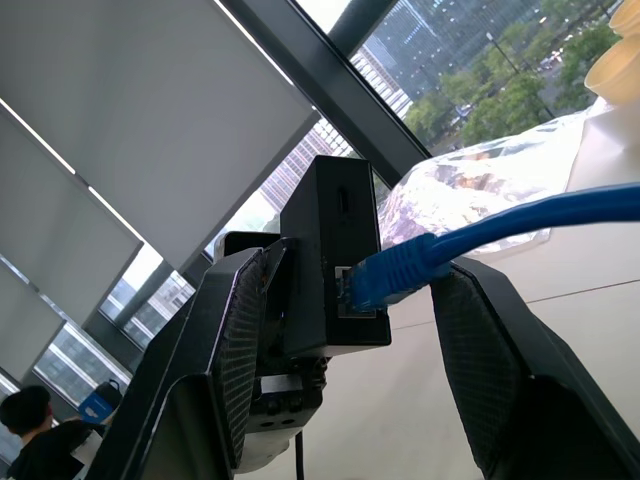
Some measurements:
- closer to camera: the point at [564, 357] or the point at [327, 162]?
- the point at [564, 357]
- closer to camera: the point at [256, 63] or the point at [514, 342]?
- the point at [514, 342]
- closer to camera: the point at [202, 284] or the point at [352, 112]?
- the point at [202, 284]
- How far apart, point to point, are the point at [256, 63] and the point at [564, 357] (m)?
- 0.983 meters
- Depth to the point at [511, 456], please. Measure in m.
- 0.066 meters
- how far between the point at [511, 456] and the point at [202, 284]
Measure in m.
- 0.063 meters
